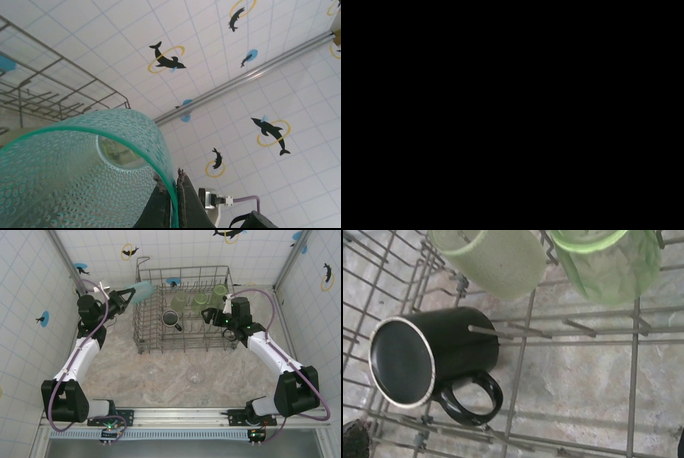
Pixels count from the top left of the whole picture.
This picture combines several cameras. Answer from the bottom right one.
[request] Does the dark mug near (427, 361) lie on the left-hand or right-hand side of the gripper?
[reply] Hmm, left.
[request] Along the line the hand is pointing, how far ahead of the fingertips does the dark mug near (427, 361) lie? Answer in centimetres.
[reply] 14.7 centimetres or so.
